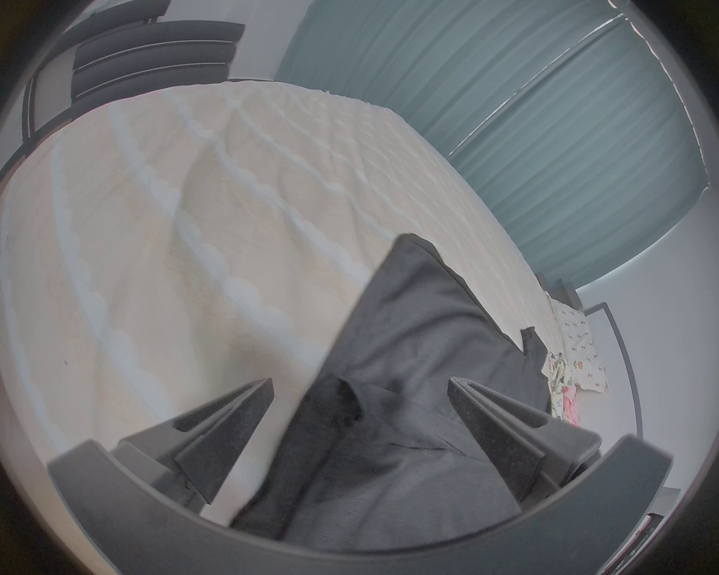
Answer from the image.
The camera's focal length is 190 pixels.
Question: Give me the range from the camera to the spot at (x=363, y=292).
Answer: Depth: 15.9 cm.

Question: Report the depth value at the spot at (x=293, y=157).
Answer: Approximately 19.9 cm.

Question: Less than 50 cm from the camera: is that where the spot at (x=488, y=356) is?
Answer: yes

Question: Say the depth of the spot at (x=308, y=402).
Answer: 9.9 cm from the camera.

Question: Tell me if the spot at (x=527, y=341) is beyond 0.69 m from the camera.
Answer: no

